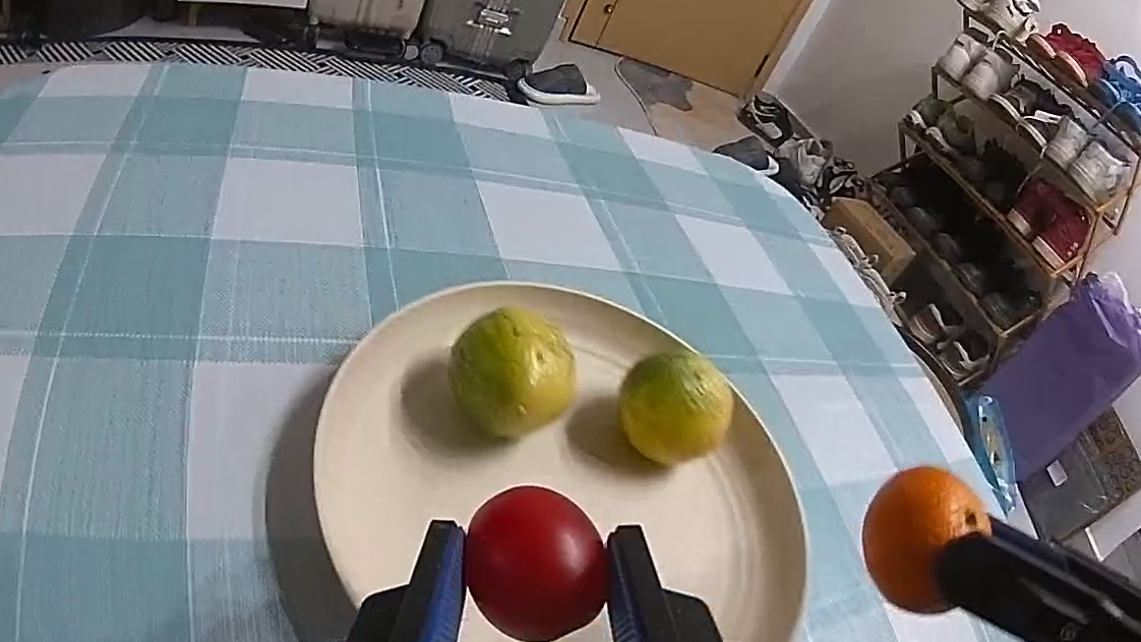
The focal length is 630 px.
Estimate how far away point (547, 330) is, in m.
0.231
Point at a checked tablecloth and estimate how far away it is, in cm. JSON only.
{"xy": [75, 311], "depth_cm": 21.1}
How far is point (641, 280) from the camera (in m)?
0.366
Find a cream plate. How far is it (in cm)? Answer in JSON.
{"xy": [370, 474], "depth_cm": 21.3}
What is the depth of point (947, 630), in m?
0.274
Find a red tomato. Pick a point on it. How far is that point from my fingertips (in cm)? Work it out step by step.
Where the fingertips would meet: at (535, 542), depth: about 13.1 cm
Red tomato: at (538, 577), depth: about 11.2 cm
Forward = object depth - fingertip depth = 11.2 - 13.1 = -1.9 cm
Right of the fingertips: about 0.1 cm
Down from the fingertips: about 0.2 cm
Straight-line distance = sqrt(forward^2 + right^2 + down^2) = sqrt((-1.9)^2 + 0.1^2 + 0.2^2) = 1.9 cm
